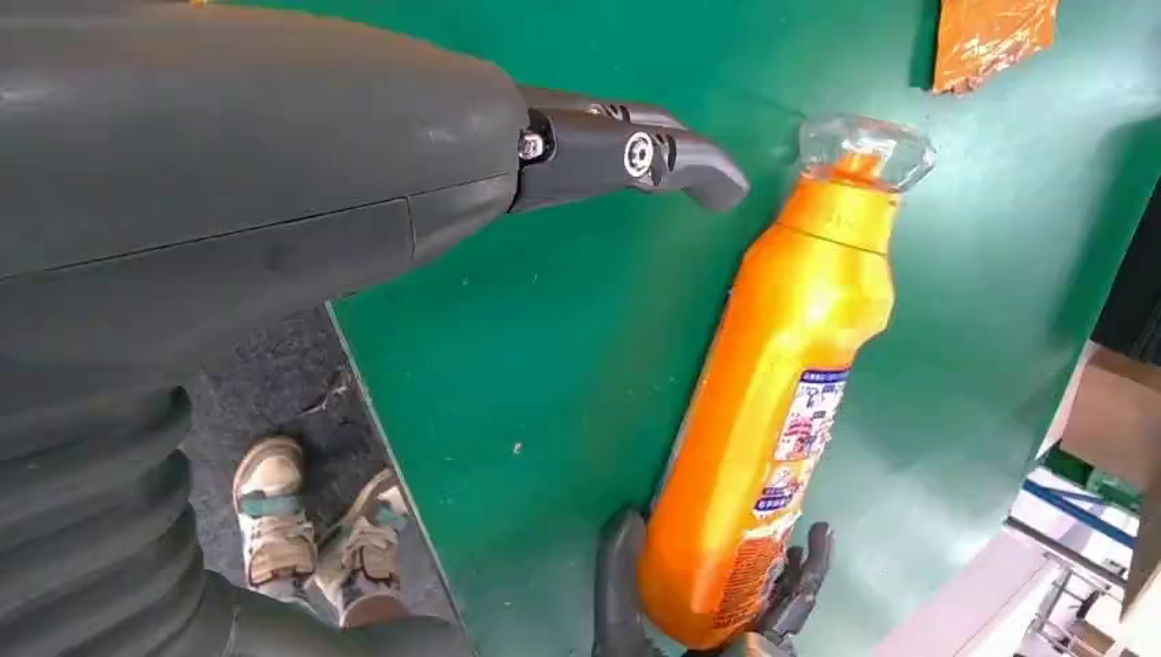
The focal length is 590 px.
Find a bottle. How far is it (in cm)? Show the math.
Position in the image: (812, 297)
Edge pixels: (710, 353), (839, 403)
Size in the image = sqrt((839 - 710)**2 + (403 - 353)**2) = 138 px
Actual size ~ 6.9 cm
Depth = focal length * actual size / size in the image = 590 * 6.9 / 138 = 29.5 cm
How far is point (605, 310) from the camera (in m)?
0.276
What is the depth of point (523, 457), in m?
0.287
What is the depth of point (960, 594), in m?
1.308
